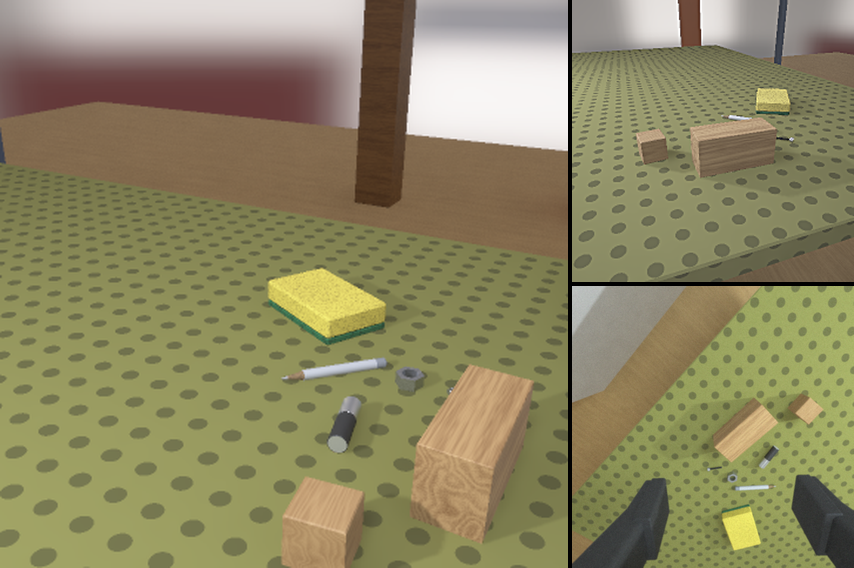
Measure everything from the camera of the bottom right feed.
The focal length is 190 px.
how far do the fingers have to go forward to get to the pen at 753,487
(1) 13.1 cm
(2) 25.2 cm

2

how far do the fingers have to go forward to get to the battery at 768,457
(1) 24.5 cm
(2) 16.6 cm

1

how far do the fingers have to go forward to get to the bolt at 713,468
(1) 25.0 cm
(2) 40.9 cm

1

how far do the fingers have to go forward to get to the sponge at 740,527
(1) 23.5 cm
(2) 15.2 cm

1

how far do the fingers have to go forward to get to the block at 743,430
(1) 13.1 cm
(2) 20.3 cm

2

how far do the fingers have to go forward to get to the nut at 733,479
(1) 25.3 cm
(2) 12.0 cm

1

